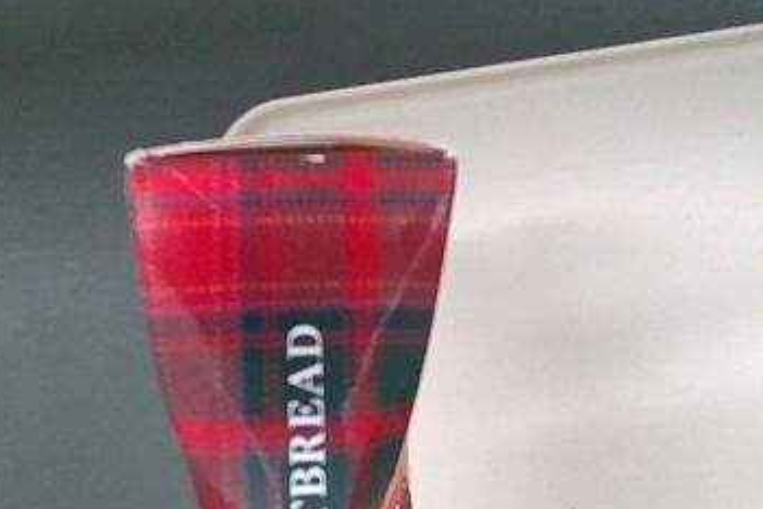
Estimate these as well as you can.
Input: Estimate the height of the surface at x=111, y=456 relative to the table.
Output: 0.0 inches.
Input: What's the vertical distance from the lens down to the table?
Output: 14.6 inches.
